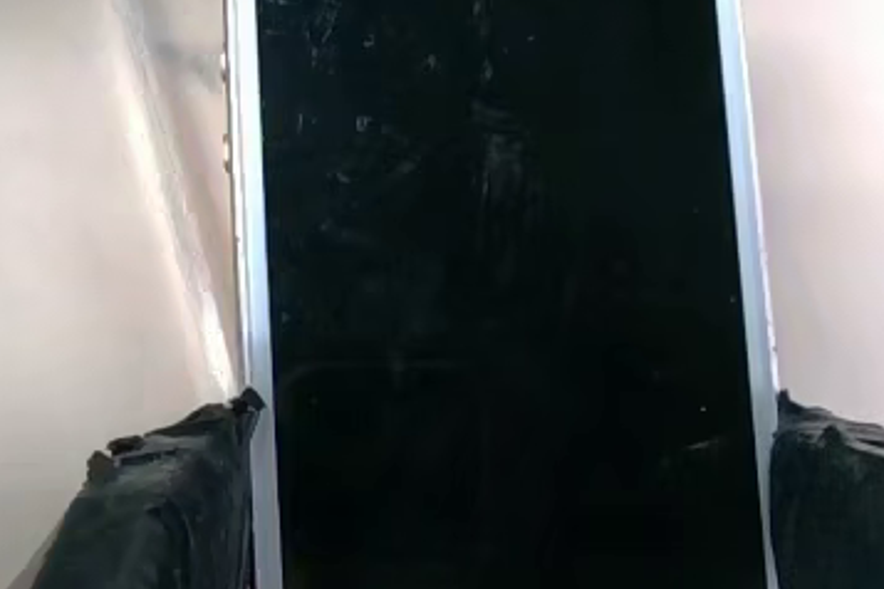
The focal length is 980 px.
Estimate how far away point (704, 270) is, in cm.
10.0
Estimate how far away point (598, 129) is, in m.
0.102
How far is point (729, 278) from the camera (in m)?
0.100
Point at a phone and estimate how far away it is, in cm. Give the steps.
Location: (501, 347)
Endpoints: (242, 363), (771, 332)
Size in pixels = sqrt((771 - 242)^2 + (363 - 332)^2) = 530 px
Real size ≈ 5.4 cm
Distance from the camera = focal length * real size / size in pixels = 980 * 5.4 / 530 = 10.0 cm
